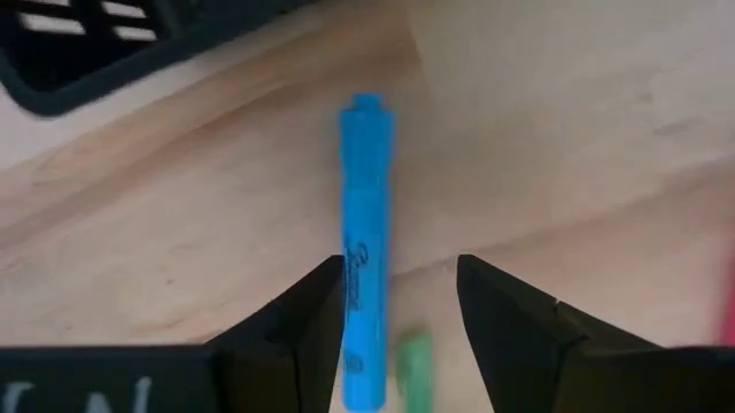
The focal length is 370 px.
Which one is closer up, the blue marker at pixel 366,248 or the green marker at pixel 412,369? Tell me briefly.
the blue marker
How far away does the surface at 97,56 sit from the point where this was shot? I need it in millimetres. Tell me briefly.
The camera is 96 millimetres from the surface at 97,56.
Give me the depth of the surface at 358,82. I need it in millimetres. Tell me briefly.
126 millimetres, roughly.
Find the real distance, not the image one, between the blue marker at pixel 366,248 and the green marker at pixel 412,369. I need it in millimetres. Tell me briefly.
Around 65 millimetres.
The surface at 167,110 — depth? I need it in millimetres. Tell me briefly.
The camera is 133 millimetres from the surface at 167,110.
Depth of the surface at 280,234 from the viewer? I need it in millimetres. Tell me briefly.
The surface at 280,234 sits about 145 millimetres away.
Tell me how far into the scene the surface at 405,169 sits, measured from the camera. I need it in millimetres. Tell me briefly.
About 134 millimetres.
